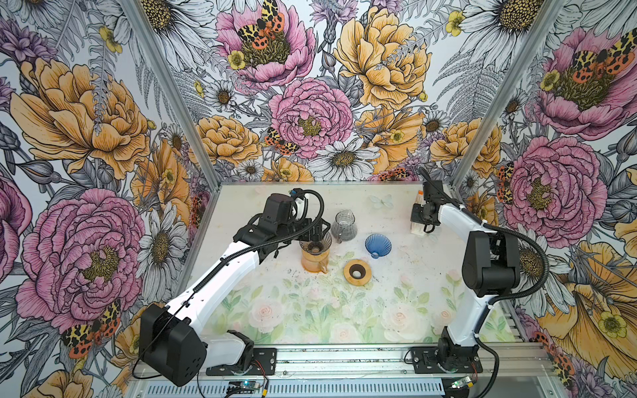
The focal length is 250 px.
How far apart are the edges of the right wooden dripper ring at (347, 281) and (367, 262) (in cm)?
10.8
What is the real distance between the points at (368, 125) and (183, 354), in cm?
94.9
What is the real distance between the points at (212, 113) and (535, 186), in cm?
117.9
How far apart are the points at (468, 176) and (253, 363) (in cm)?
115.5
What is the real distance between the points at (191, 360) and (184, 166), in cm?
80.4
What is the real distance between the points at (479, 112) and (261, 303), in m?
1.10
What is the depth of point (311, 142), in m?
1.10
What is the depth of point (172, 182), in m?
0.93
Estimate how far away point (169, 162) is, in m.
0.91
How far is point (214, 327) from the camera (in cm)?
81.8
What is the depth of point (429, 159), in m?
1.18
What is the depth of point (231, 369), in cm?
68.9
